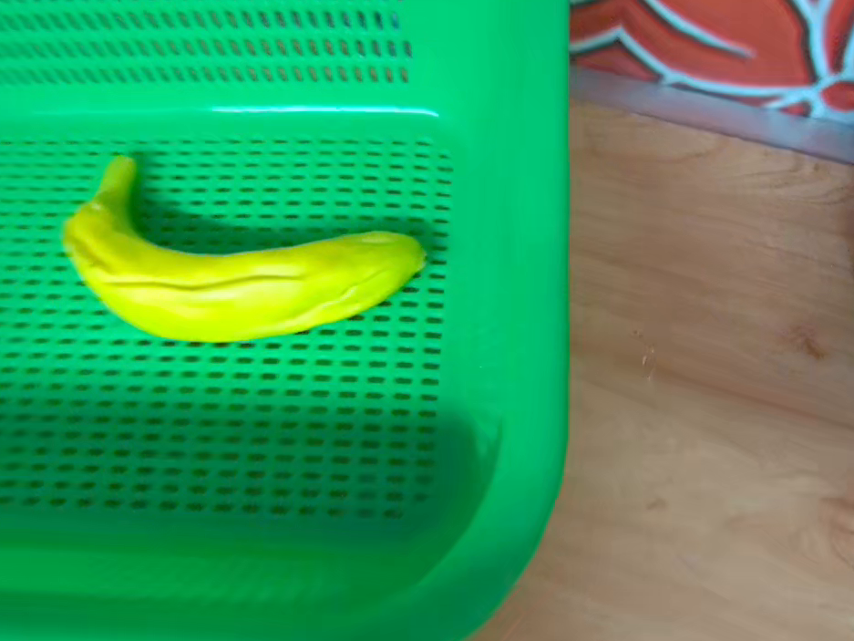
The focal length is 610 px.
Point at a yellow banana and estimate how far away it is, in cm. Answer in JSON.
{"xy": [194, 298], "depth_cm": 23.9}
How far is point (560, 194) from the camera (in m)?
0.177
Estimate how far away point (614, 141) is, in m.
0.297
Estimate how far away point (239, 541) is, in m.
0.245
